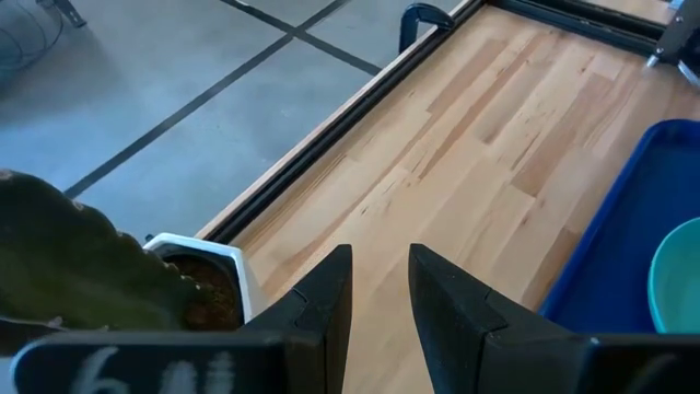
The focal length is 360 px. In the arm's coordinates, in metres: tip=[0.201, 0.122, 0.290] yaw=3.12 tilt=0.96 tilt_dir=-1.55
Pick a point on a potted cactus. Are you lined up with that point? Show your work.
Potted cactus: at (85, 282)
Where the gripper would land if it went straight down: (383, 391)
Error right in the image ≈ -0.145 m
Error up in the image ≈ 0.019 m
Image right, in the arm's axes = (cos(yaw), sin(yaw)) = (cos(3.12), sin(3.12)) = (-1.000, 0.022)
Image up, in the arm's axes = (-sin(yaw), cos(yaw)) = (-0.022, -1.000)
Move = error right × image right + error up × image up = -0.145 × (-1.000, 0.022) + 0.019 × (-0.022, -1.000) = (0.145, -0.022) m
New position = tip + move = (0.201, 0.122) + (0.145, -0.022) = (0.346, 0.100) m
Length of the move = √(0.145² + (-0.022)²) = 0.147 m
Lined up (within 0.02 m)? 0.147 ≥ 0.02, so no
